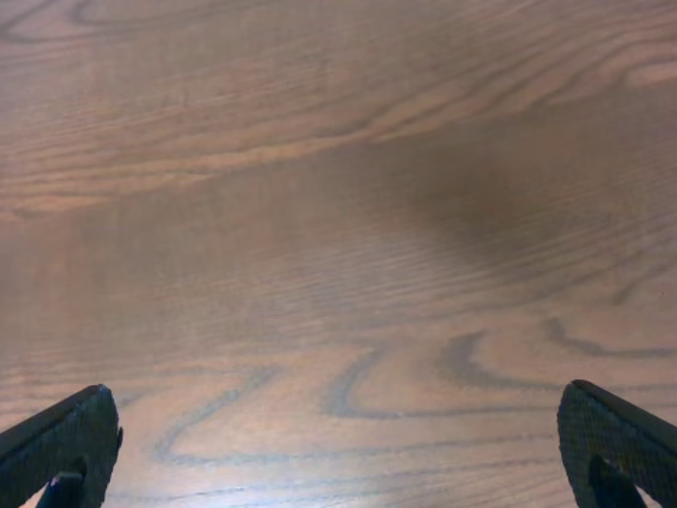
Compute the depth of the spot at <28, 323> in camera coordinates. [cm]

39.0 centimeters.

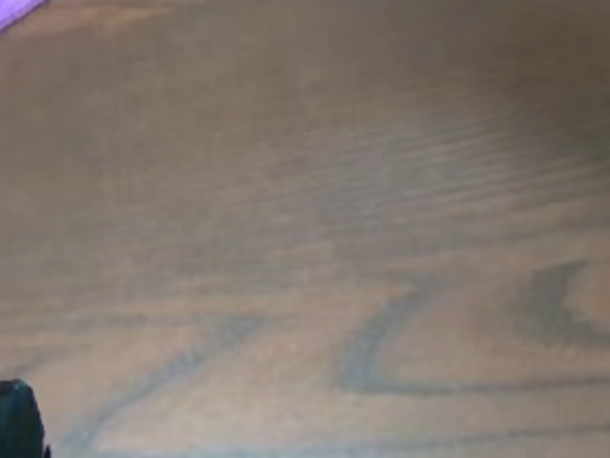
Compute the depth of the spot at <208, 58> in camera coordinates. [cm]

39.3 centimeters.

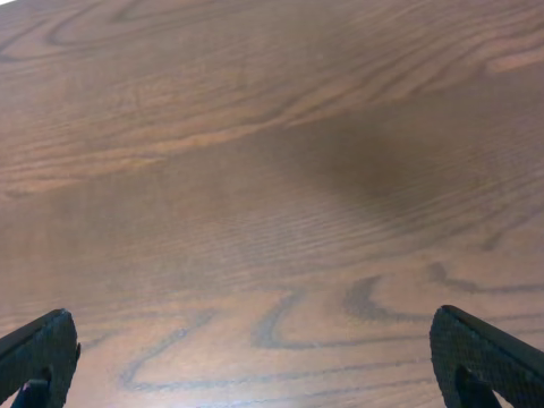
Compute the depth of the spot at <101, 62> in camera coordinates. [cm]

47.6 centimeters.

